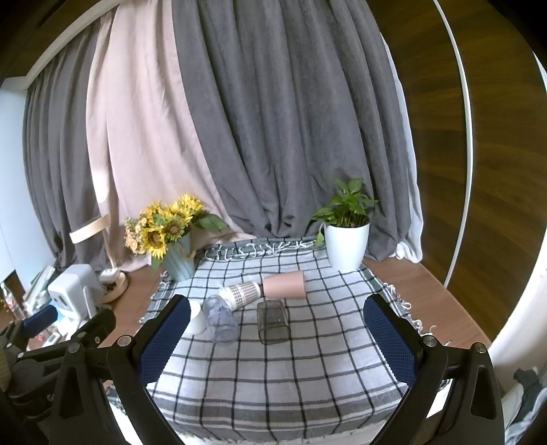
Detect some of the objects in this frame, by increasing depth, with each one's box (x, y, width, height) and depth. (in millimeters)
- checkered tablecloth: [144, 239, 266, 204]; 320 mm
- white cup: [184, 300, 23, 35]; 438 mm
- gray transparent cup: [257, 300, 33, 45]; 458 mm
- white patterned cup: [219, 281, 43, 31]; 500 mm
- pink cup: [263, 270, 43, 29]; 521 mm
- yellow sunflower bouquet: [125, 194, 102, 74]; 524 mm
- gray curtain: [172, 0, 238, 260]; 528 mm
- white plant pot: [325, 224, 45, 48]; 581 mm
- green potted plant: [311, 178, 67, 94]; 607 mm
- white desk lamp: [70, 214, 58, 90]; 626 mm
- blue flower vase: [162, 232, 33, 50]; 631 mm

